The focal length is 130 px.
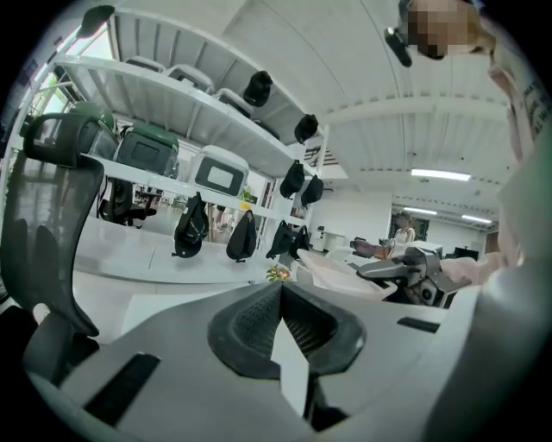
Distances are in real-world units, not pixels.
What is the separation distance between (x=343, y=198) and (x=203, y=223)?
4584 millimetres

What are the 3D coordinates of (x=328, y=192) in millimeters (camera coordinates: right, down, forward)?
(1846, -1020, 4597)

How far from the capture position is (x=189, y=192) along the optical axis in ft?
1.546

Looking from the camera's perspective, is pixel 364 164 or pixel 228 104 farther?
pixel 364 164

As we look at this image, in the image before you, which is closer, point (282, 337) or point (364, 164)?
point (282, 337)

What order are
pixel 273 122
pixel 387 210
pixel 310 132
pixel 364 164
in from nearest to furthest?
pixel 310 132 → pixel 273 122 → pixel 364 164 → pixel 387 210

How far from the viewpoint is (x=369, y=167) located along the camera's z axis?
285.9 cm

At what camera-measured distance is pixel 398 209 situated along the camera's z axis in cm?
371.4

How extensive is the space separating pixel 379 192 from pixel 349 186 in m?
1.002

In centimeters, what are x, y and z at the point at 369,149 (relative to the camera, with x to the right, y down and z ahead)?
(191.8, -146.9, 222.1)

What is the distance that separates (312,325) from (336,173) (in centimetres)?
433.0

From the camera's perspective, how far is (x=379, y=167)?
8.688ft

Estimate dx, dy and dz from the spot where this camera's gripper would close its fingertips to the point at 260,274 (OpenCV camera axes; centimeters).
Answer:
(-11.8, 29.8, 67.8)

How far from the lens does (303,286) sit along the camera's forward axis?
97mm

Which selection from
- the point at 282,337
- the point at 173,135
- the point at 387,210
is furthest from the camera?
the point at 387,210

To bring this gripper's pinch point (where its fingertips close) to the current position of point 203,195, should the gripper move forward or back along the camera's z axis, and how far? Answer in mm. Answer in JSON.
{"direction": "forward", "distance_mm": 402}

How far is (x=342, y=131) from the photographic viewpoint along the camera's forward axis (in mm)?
2025

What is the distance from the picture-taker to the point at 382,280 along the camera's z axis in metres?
0.167

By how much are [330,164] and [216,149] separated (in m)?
4.147

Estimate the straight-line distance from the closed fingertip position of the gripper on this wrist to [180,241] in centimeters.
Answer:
52.2

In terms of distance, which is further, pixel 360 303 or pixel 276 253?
pixel 276 253

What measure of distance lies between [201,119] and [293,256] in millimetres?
1133

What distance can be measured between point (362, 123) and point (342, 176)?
2.017m

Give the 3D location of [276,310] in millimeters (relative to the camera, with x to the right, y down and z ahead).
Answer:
(-1, 75, 95)

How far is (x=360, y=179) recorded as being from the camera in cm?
346.2

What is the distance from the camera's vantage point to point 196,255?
73.4cm

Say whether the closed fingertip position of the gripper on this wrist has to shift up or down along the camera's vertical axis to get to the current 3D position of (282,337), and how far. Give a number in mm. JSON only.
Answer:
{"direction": "down", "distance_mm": 294}
